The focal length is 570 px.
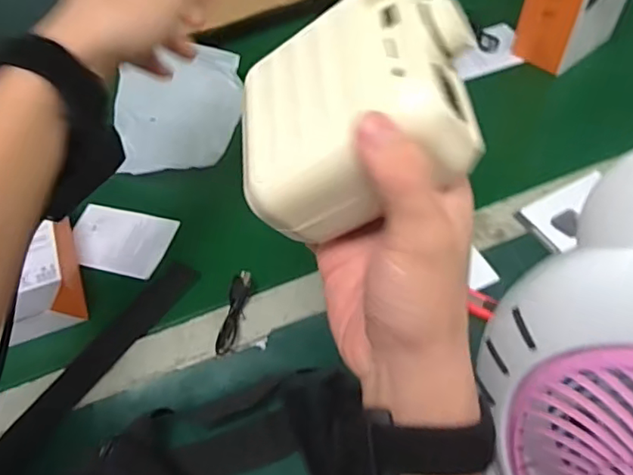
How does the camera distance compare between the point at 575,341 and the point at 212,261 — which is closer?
the point at 575,341

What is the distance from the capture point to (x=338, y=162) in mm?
218

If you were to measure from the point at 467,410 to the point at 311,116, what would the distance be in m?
0.13

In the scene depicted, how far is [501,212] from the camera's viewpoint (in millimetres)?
537

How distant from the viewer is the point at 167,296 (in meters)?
0.49

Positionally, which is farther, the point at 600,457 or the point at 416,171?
the point at 600,457

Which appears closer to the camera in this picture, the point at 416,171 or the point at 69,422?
the point at 416,171

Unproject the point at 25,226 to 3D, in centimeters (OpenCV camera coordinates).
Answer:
(-14.6, -0.5, 27.6)

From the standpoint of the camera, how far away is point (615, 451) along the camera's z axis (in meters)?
0.25

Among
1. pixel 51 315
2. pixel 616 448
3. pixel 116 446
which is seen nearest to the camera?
pixel 616 448

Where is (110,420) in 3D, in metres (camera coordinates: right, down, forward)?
(-0.152, 0.135, 0.405)

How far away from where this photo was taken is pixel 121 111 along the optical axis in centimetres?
58.3

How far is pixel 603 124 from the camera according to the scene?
90.1 cm

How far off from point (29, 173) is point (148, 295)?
0.23 metres

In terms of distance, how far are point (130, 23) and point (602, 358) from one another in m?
0.29

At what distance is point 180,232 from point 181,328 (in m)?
0.11

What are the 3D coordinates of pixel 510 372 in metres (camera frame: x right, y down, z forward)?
(0.097, 0.069, 0.297)

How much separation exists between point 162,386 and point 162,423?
0.04 m

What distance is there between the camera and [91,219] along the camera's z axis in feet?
1.80

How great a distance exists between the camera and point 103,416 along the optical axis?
0.41 meters

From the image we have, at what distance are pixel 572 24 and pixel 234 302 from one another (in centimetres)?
44.9

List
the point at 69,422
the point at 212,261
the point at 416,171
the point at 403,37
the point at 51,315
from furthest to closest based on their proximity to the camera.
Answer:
the point at 212,261 > the point at 51,315 > the point at 69,422 > the point at 403,37 > the point at 416,171

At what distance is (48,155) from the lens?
0.28m
